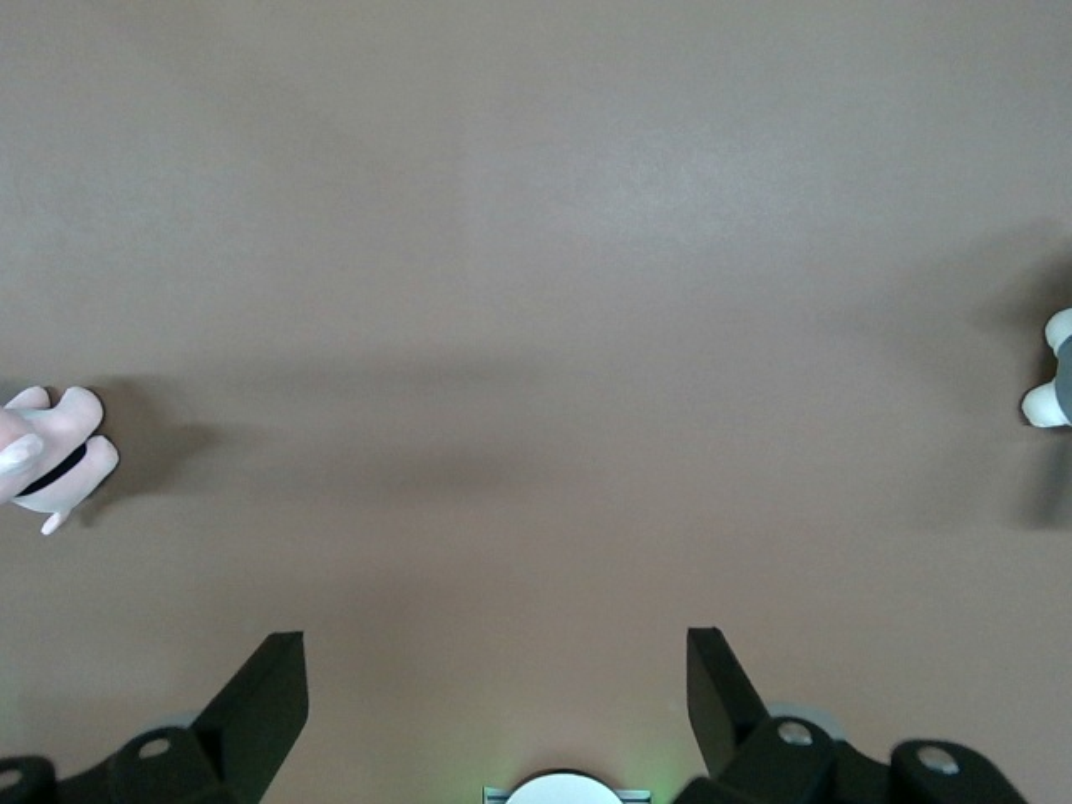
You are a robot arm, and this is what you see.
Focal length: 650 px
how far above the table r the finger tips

The drop is 46.6 centimetres.

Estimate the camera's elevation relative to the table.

It's 61.4 centimetres up.

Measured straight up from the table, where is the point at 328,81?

Its height is 0.0 centimetres.

